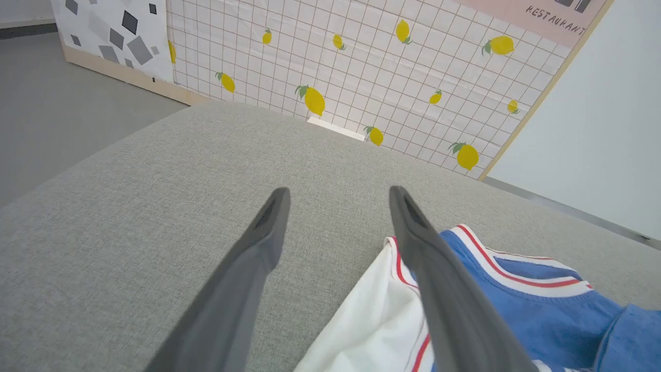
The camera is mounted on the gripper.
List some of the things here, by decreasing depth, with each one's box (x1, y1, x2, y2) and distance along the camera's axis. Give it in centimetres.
1. lemon print panel: [215, 72, 235, 93], 93.9 cm
2. lemon print panel: [365, 127, 384, 146], 93.3 cm
3. lemon print panel: [295, 85, 325, 116], 91.3 cm
4. lemon print panel: [448, 143, 479, 171], 90.5 cm
5. lemon print panel: [396, 20, 412, 44], 73.4 cm
6. lemon print panel: [481, 35, 515, 55], 70.4 cm
7. blue and white shirt: [440, 225, 661, 372], 19.2 cm

